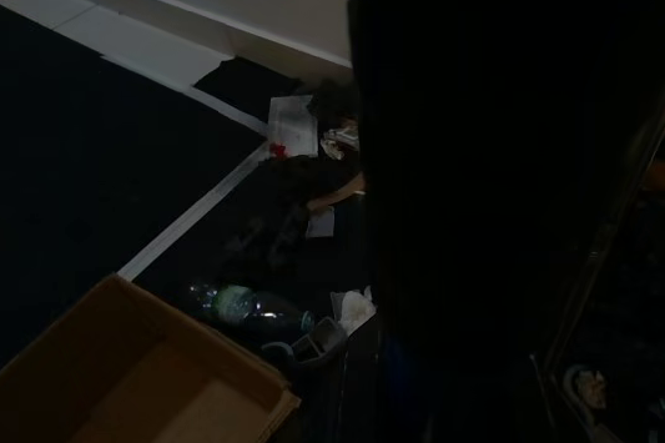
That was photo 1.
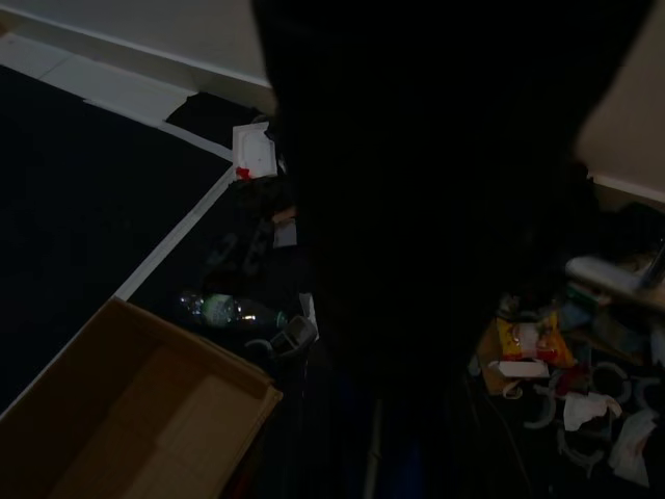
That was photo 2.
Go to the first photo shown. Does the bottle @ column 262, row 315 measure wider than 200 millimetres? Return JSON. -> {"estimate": false}
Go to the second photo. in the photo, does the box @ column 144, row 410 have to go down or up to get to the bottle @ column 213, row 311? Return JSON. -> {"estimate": "up"}
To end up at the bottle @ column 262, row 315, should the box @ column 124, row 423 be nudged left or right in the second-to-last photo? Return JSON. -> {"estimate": "right"}
